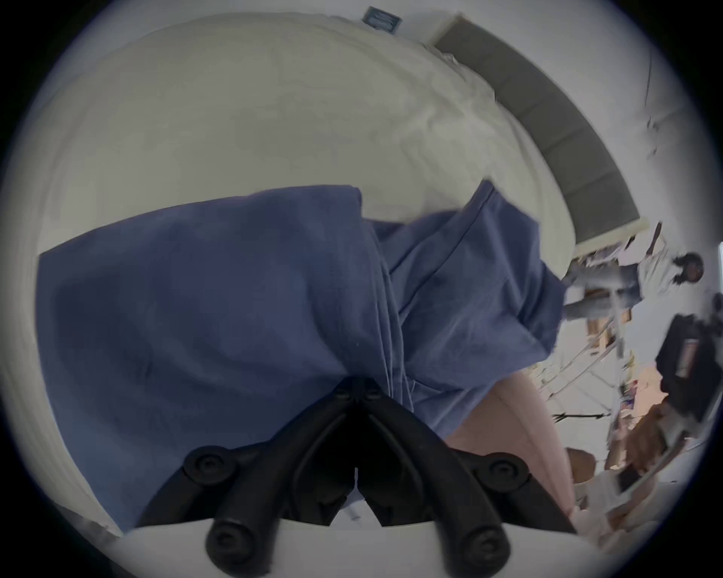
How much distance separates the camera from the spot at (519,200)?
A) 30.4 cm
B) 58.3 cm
A) 30.4 cm

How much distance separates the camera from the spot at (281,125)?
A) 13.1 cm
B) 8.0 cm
A) 13.1 cm

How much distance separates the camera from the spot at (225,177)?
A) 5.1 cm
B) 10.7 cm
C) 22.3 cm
B) 10.7 cm

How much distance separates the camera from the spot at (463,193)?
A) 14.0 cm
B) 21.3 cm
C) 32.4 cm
B) 21.3 cm

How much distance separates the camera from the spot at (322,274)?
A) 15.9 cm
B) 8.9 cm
B) 8.9 cm

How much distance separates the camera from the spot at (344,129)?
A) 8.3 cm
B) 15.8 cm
B) 15.8 cm

